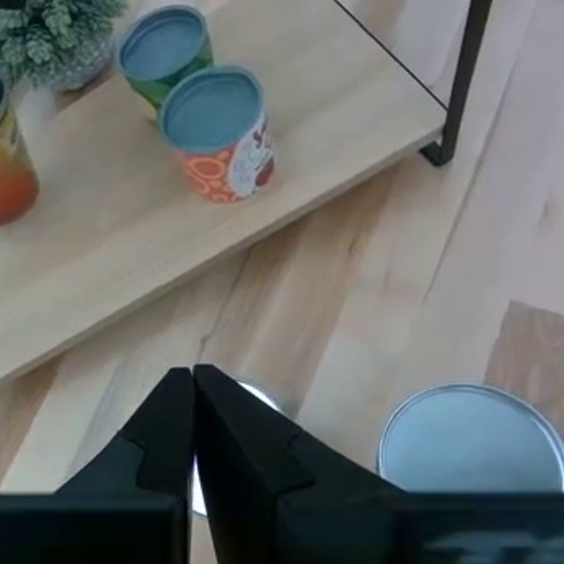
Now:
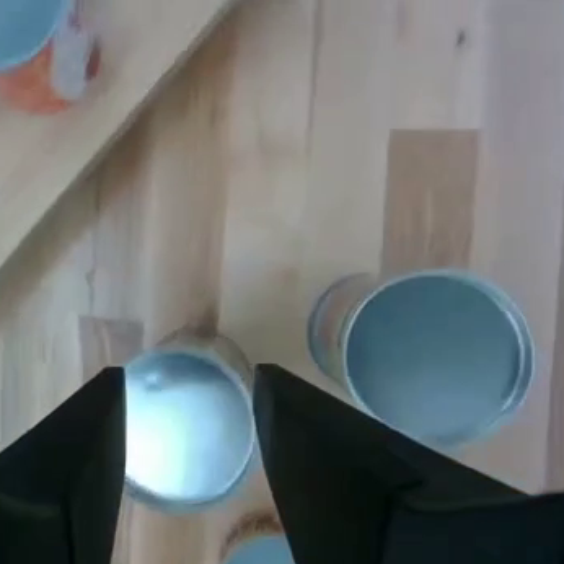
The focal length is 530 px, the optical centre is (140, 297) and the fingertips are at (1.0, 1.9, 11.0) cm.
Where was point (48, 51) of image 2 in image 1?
[231, 150]
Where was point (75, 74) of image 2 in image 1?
[248, 176]
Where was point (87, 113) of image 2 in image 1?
[250, 207]
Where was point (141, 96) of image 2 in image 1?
[302, 203]
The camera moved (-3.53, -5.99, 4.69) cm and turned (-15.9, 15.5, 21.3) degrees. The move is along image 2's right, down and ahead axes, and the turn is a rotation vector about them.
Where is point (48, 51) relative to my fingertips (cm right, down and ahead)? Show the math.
Same point in image 1: (231, 150)
Lens distortion: small
Without the rotation = (231, 150) rotated by (15.9, -15.5, -21.3) degrees = (-7, -24)
Parallax in y = -24 - 51 = -75 px
Pixels from centre = -24 - 297 = -321 px
Depth = (focal length * move down - pixels from centre * move ahead) / parallax = (530 * (-5.99) - (-321) * 4.69) / (-75) = (-3174.7 - (-1505.49)) / (-75) = -1669.21 / (-75) = 22.3 cm
Right of the camera = (x - centre x) * depth / focal length = (48 - 140) * 22.3 / 530 = -3.9 cm
Down from the camera = (y - centre y) * depth / focal length = (51 - 297) * 22.3 / 530 = -10.4 cm
From the fingertips = (right, down, depth) - fingertips = (-3.9, -10.4, 22.3) - (1.0, 1.9, 11.0) = (-4.9, -12.3, 11.3) cm
Between the fingers? no
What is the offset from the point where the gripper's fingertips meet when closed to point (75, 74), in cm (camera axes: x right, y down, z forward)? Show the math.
Same point in image 1: (248, 176)
Lens distortion: small
Without the rotation = (248, 176) rotated by (15.9, -15.5, -21.3) degrees = (23, 2)
Parallax in y = 2 - 74 = -72 px
Pixels from centre = 2 - 297 = -295 px
Depth = (focal length * move down - pixels from centre * move ahead) / parallax = (530 * (-5.99) - (-295) * 4.69) / (-72) = (-3174.7 - (-1383.55)) / (-72) = -1791.15 / (-72) = 24.9 cm
Right of the camera = (x - centre x) * depth / focal length = (75 - 140) * 24.9 / 530 = -3.1 cm
Down from the camera = (y - centre y) * depth / focal length = (74 - 297) * 24.9 / 530 = -10.5 cm
From the fingertips = (right, down, depth) - fingertips = (-3.1, -10.5, 24.9) - (1.0, 1.9, 11.0) = (-4.1, -12.4, 13.9) cm
Between the fingers? no
